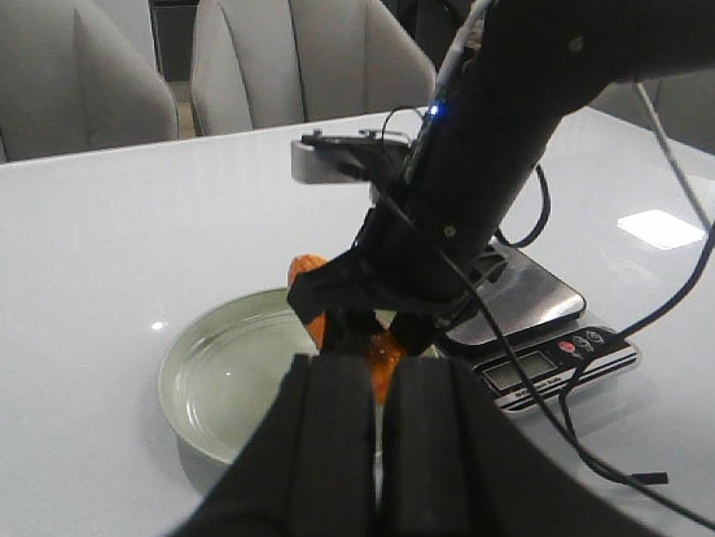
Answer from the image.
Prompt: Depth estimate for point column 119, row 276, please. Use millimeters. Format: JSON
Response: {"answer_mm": 602}

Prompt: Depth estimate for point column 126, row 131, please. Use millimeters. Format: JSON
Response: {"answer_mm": 1059}

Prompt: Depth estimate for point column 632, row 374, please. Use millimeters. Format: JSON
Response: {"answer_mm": 502}

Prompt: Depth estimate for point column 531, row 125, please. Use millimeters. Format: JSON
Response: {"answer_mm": 295}

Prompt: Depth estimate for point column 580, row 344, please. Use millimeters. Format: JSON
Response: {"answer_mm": 493}

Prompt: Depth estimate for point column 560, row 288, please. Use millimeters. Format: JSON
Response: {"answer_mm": 535}

